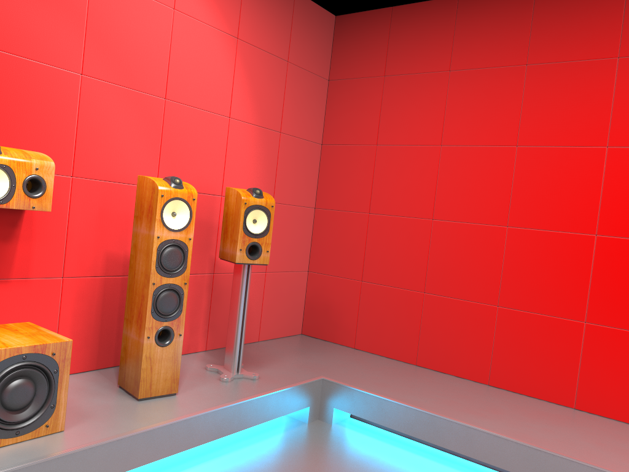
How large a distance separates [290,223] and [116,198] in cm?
146

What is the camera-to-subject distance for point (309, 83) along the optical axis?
4.05 meters

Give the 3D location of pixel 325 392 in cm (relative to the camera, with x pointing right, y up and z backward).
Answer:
(6, -91, -318)

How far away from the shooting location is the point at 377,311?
3.91 metres

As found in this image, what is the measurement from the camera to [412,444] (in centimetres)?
299

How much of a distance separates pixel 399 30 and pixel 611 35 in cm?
138

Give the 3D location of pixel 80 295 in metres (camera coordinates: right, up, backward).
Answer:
(-1.19, -0.30, -2.77)

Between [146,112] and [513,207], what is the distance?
2236 millimetres

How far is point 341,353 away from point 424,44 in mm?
2223

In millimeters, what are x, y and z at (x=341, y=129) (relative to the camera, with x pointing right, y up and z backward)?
(204, 813, -4154)

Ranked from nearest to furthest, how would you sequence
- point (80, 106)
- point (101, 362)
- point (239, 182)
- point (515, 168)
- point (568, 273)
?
point (80, 106)
point (101, 362)
point (568, 273)
point (515, 168)
point (239, 182)

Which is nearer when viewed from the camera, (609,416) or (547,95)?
(609,416)

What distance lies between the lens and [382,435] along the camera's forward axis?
3072 millimetres

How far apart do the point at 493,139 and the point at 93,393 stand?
2.71 metres

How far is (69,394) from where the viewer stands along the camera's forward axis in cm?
250

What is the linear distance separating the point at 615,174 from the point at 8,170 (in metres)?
3.03

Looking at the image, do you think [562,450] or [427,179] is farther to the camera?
[427,179]

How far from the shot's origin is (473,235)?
3.50 metres

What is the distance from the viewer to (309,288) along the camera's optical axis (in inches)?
169

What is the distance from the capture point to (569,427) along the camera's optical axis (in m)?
2.79

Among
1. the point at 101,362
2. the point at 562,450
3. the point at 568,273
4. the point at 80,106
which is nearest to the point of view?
the point at 562,450

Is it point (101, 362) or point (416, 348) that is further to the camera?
point (416, 348)

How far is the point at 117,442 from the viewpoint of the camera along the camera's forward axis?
2107 mm
